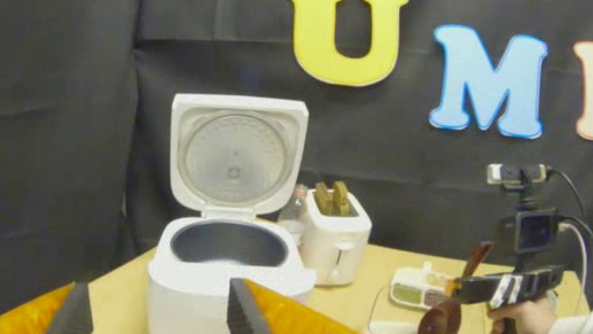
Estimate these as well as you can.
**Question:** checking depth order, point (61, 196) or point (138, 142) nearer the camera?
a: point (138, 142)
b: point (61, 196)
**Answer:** b

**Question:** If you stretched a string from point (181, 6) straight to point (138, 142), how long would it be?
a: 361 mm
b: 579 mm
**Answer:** b

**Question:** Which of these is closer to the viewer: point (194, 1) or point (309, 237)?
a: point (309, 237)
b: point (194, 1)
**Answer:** a

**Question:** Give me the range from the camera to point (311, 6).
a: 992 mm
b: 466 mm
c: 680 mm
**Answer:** a

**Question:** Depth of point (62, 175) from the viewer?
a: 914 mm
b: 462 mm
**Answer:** a

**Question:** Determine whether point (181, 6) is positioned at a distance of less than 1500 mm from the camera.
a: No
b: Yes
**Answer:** b

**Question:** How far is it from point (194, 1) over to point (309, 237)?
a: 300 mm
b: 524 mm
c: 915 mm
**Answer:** c

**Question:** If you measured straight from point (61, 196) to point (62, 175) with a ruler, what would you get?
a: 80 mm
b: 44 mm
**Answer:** a

